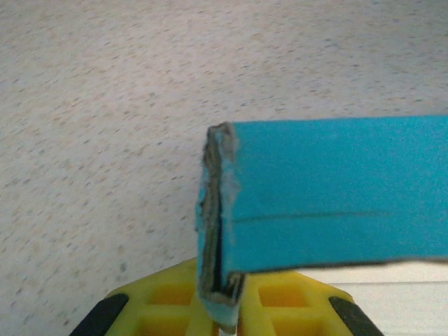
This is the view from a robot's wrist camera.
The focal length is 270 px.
depth of pixel column 234, row 29
A: 27 cm B: 6 cm C: 13 cm D: 3 cm
-> A
What depth would a depth sensor at the camera report for pixel column 112, row 72?
A: 10 cm B: 25 cm C: 16 cm D: 6 cm
-> B
which one is more distant pixel column 285, row 10 or pixel column 397, row 69
A: pixel column 397, row 69 B: pixel column 285, row 10
-> B
Say how far pixel column 430, row 20 is from pixel column 304, row 69.
A: 14 cm B: 30 cm C: 6 cm D: 64 cm
-> A
Tell me the distance between the camera and pixel column 430, row 20.
A: 26 cm B: 56 cm
-> A
